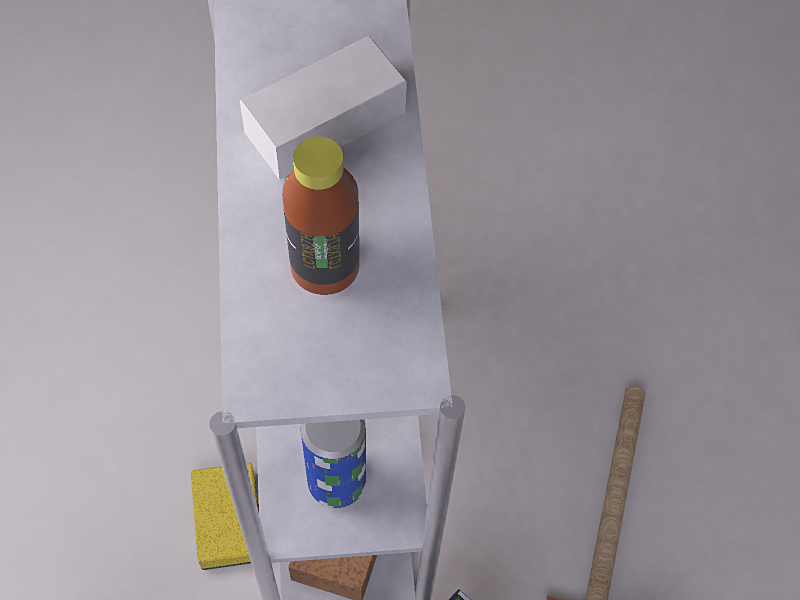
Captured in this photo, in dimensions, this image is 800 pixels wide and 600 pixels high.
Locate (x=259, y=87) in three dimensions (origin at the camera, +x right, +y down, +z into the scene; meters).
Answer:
(-0.106, -0.160, 0.929)

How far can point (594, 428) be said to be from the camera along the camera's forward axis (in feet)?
4.942

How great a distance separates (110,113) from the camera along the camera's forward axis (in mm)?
1709

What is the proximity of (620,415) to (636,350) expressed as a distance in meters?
0.100

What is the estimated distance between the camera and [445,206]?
5.415 feet

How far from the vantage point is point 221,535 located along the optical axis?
1.397 meters

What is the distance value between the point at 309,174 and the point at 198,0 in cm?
115.5

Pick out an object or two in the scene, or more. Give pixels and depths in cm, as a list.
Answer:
- bottle [321, 218]: 76.4 cm
- can [335, 461]: 100.0 cm

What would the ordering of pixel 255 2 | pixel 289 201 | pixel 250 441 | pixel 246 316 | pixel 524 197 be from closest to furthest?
pixel 289 201 < pixel 246 316 < pixel 255 2 < pixel 250 441 < pixel 524 197

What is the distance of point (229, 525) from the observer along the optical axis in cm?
140.3

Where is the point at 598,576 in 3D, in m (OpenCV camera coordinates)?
(0.225, 0.313, 1.396)

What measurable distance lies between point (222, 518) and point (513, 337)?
0.429m

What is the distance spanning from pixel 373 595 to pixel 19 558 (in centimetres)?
40.9

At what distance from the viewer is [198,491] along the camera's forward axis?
1.421 m

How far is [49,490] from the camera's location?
145.4cm

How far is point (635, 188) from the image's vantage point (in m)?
1.671

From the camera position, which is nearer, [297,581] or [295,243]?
[295,243]

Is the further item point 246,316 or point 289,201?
point 246,316
